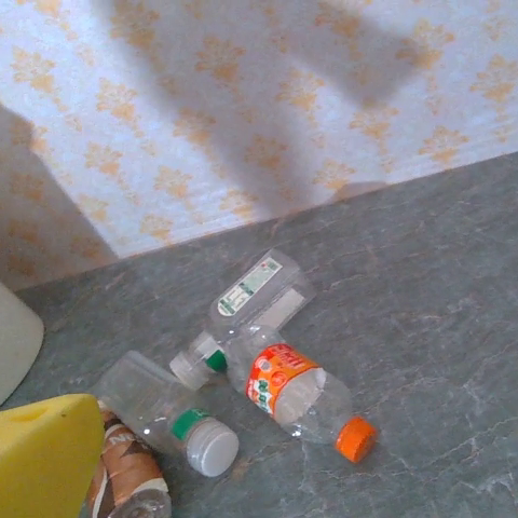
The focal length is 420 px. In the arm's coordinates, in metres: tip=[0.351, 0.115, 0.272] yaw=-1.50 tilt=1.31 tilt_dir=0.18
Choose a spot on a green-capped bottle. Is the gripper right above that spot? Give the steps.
Green-capped bottle: pixel (245, 308)
Spot straight below the gripper: below the image
Offset right in the image ≈ -0.146 m
Offset up in the image ≈ 0.227 m
Image right, in the arm's axes = (cos(yaw), sin(yaw)) = (cos(-1.50), sin(-1.50)) = (0.071, -0.997)
Image up, in the arm's axes = (-sin(yaw), cos(yaw)) = (0.997, 0.071)
Move = offset right * image right + offset up * image up = -0.146 * (0.071, -0.997) + 0.227 * (0.997, 0.071) = (0.216, 0.162) m
Goal = tip + move = (0.351, 0.115) + (0.216, 0.162) = (0.567, 0.277) m
Distance to move = sqrt(0.216^2 + 0.162^2) = 0.270 m
Lined up (within 0.02 m)? 0.270 >= 0.02, so no
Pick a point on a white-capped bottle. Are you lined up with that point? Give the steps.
White-capped bottle: pixel (166, 417)
Spot straight below the gripper: below the image
Offset right in the image ≈ -0.217 m
Offset up in the image ≈ 0.132 m
Image right, in the arm's axes = (cos(yaw), sin(yaw)) = (cos(-1.50), sin(-1.50)) = (0.071, -0.997)
Image up, in the arm's axes = (-sin(yaw), cos(yaw)) = (0.997, 0.071)
Move = offset right * image right + offset up * image up = -0.217 * (0.071, -0.997) + 0.132 * (0.997, 0.071) = (0.116, 0.226) m
Goal = tip + move = (0.351, 0.115) + (0.116, 0.226) = (0.467, 0.341) m
Distance to move = sqrt(0.116^2 + 0.226^2) = 0.254 m
Lined up (within 0.02 m)? 0.254 >= 0.02, so no
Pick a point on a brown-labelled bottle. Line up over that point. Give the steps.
Brown-labelled bottle: pixel (123, 479)
Spot straight below the gripper: below the image
Offset right in the image ≈ -0.237 m
Offset up in the image ≈ 0.080 m
Image right, in the arm's axes = (cos(yaw), sin(yaw)) = (cos(-1.50), sin(-1.50)) = (0.071, -0.997)
Image up, in the arm's axes = (-sin(yaw), cos(yaw)) = (0.997, 0.071)
Move = offset right * image right + offset up * image up = -0.237 * (0.071, -0.997) + 0.080 * (0.997, 0.071) = (0.063, 0.242) m
Goal = tip + move = (0.351, 0.115) + (0.063, 0.242) = (0.414, 0.357) m
Distance to move = sqrt(0.063^2 + 0.242^2) = 0.250 m
Lined up to begin with (within 0.02 m)? 0.250 >= 0.02, so no
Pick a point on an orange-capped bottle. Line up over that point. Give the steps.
Orange-capped bottle: pixel (298, 398)
Spot straight below the gripper: below the image
Offset right in the image ≈ -0.092 m
Offset up in the image ≈ 0.127 m
Image right, in the arm's axes = (cos(yaw), sin(yaw)) = (cos(-1.50), sin(-1.50)) = (0.071, -0.997)
Image up, in the arm's axes = (-sin(yaw), cos(yaw)) = (0.997, 0.071)
Move = offset right * image right + offset up * image up = -0.092 * (0.071, -0.997) + 0.127 * (0.997, 0.071) = (0.120, 0.101) m
Goal = tip + move = (0.351, 0.115) + (0.120, 0.101) = (0.471, 0.216) m
Distance to move = sqrt(0.120^2 + 0.101^2) = 0.157 m
Lined up to begin with (within 0.02 m)? 0.157 >= 0.02, so no
